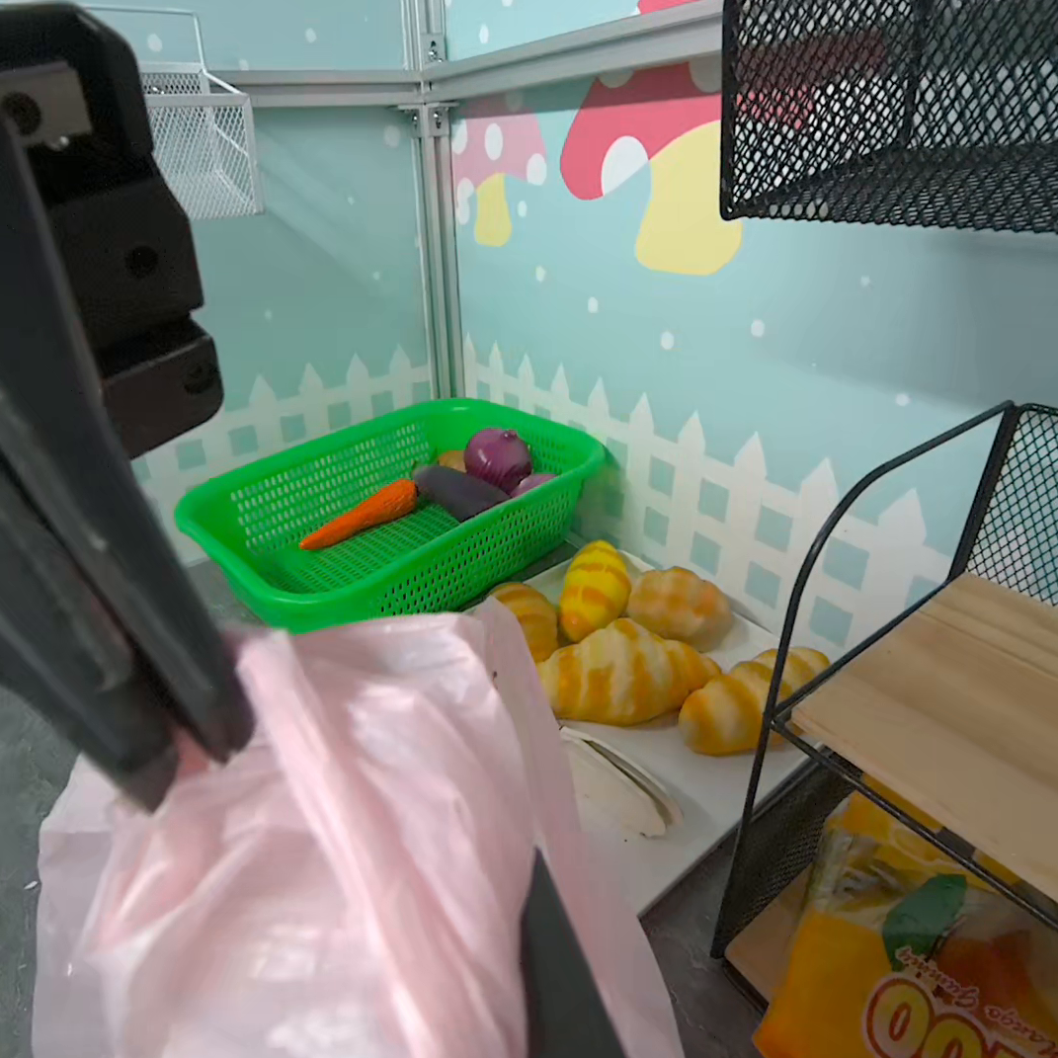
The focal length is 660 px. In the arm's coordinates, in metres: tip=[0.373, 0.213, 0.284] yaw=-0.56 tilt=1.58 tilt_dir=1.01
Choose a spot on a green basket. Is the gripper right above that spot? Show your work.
Green basket: pixel (418, 563)
Spot straight below the gripper: below the picture
Offset right in the picture ≈ -0.046 m
Offset up in the picture ≈ 0.386 m
Picture right, in the arm's axes = (cos(yaw), sin(yaw)) = (cos(-0.56), sin(-0.56)) = (0.847, -0.531)
Picture up, in the arm's axes = (-sin(yaw), cos(yaw)) = (0.531, 0.847)
Move = offset right * picture right + offset up * picture up = -0.046 * (0.847, -0.531) + 0.386 * (0.531, 0.847) = (0.166, 0.351) m
Goal = tip + move = (0.373, 0.213) + (0.166, 0.351) = (0.539, 0.564) m
Length of the move = sqrt(0.166^2 + 0.351^2) = 0.388 m
Lined up (within 0.02 m)? 0.388 >= 0.02, so no
